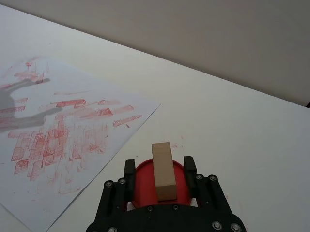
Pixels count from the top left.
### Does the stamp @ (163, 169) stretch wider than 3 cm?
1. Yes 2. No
2

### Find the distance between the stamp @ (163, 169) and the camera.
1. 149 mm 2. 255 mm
1

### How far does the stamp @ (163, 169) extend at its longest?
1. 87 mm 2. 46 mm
2

